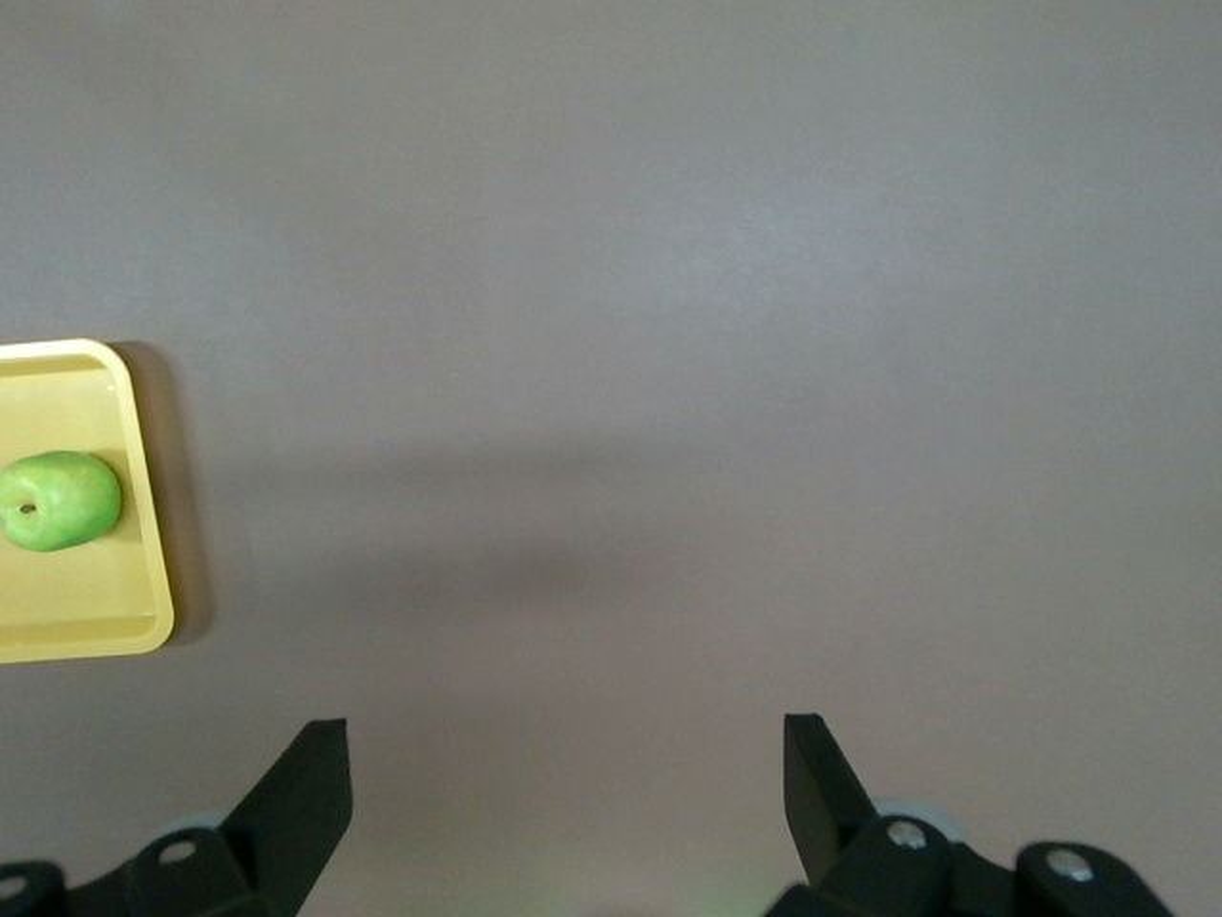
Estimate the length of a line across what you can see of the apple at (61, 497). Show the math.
True size ≈ 7.4 cm
Endpoints: (61, 451), (61, 547)
Size in the image = 547 - 451 = 96 px
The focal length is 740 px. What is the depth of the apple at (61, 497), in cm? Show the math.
Distance from the camera = focal length × true size / size in the image = 740 × 7.4 / 96 = 57.0 cm
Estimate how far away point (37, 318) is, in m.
0.60
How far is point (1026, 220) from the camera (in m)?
0.55
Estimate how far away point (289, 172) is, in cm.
57.2
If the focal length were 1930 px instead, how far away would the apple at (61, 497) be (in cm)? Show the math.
Distance from the camera = focal length × true size / size in the image = 1930 × 7.4 / 96 = 148.8 cm
